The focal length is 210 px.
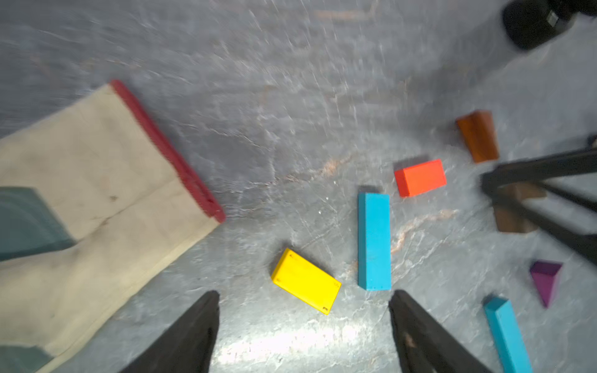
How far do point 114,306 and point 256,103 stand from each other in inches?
7.29

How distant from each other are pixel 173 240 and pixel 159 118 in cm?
9.7

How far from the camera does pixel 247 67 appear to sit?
8.16 inches

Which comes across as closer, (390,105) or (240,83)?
(240,83)

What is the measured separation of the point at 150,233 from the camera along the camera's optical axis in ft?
0.502

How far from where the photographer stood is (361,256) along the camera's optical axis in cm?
21.4

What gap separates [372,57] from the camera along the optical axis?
0.258m

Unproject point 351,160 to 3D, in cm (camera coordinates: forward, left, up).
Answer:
(23.1, -5.6, 2.4)

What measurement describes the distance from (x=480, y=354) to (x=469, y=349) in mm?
19

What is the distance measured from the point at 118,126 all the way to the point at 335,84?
20.4 centimetres

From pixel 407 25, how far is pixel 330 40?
0.128 meters

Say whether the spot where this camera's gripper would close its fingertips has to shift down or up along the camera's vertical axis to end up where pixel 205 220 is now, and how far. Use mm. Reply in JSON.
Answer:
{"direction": "up", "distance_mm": 24}

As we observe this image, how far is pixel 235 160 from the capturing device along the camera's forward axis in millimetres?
193

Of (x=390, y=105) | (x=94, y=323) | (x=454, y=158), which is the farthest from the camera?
(x=454, y=158)

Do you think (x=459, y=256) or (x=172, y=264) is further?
(x=459, y=256)

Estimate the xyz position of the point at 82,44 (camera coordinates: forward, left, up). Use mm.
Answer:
(167, 175, 104)

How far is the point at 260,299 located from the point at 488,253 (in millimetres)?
301

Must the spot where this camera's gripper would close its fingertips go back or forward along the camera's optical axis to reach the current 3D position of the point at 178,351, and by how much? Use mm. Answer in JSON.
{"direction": "back", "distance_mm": 30}

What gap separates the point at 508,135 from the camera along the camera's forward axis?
324mm

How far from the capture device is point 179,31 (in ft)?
0.629

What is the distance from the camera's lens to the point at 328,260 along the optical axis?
0.210 metres

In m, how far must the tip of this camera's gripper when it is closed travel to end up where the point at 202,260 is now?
0.115

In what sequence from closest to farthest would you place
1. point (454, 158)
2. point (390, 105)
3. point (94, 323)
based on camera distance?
point (94, 323) < point (390, 105) < point (454, 158)

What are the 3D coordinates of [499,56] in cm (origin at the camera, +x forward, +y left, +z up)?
(34.2, -32.5, 19.6)

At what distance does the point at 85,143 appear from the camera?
0.501 feet

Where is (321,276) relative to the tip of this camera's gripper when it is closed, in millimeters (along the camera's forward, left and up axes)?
(95, -18, -28)

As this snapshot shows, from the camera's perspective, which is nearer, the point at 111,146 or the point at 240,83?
the point at 111,146
